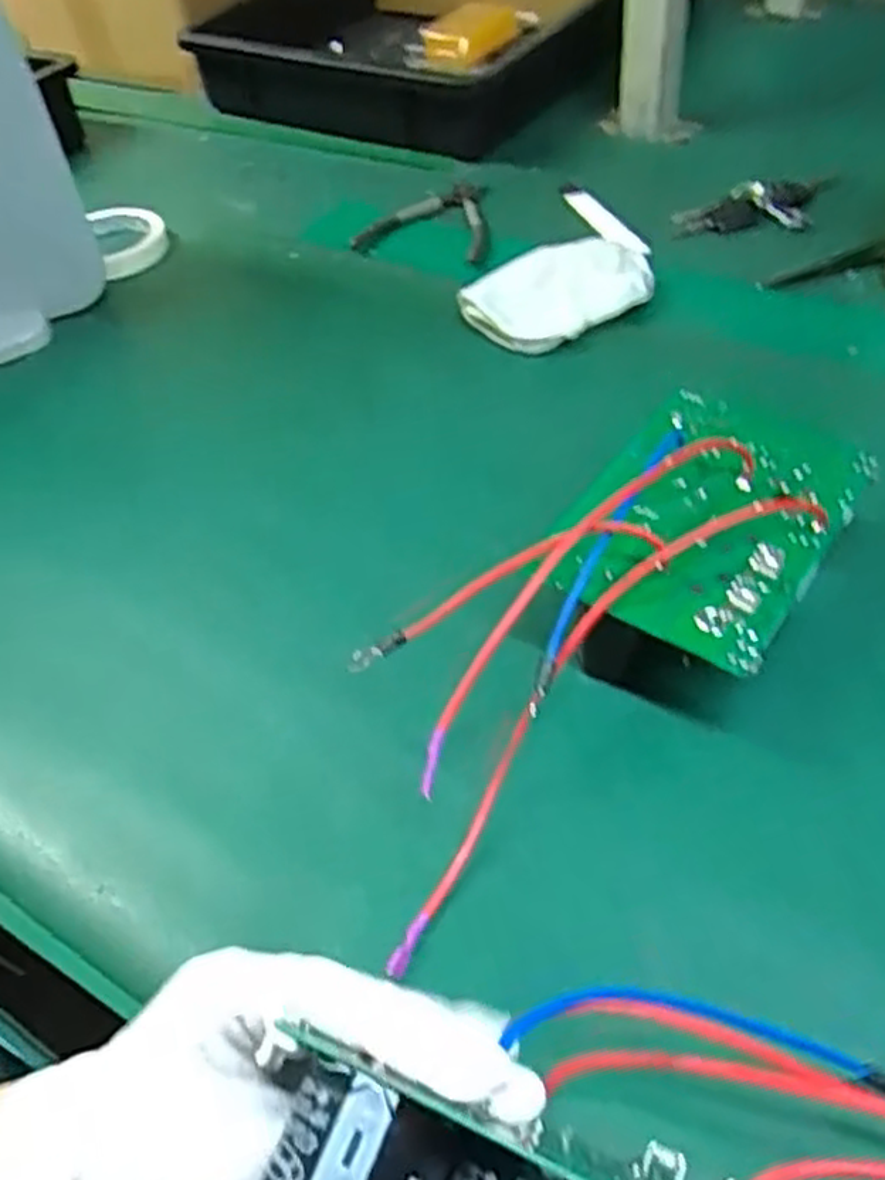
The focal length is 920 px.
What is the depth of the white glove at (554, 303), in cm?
66.4
